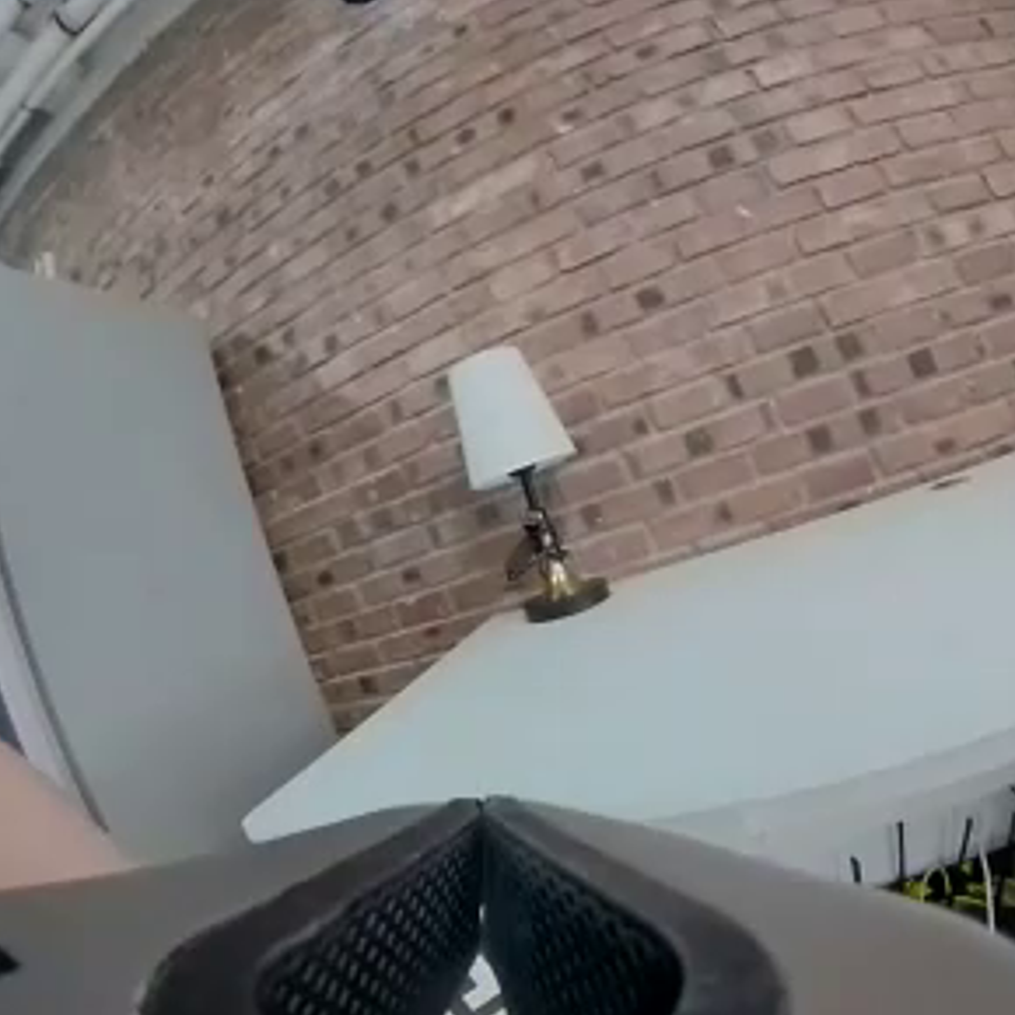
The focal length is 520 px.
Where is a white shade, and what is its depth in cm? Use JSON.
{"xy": [512, 432], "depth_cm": 71.2}
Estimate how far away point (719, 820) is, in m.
0.23
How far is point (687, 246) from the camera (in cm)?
74.5
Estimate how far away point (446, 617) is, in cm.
97.3
